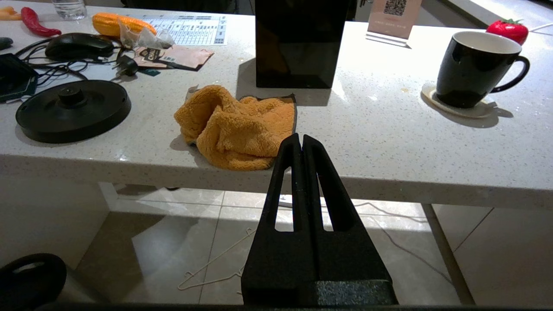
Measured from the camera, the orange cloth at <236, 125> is 0.298 metres away.
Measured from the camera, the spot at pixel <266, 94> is 0.461 metres away.
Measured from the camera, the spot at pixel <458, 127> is 0.417 metres away.
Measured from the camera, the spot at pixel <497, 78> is 0.410 metres away.
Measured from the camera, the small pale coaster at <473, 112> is 0.446 metres away.
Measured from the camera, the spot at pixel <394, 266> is 1.198 metres away.
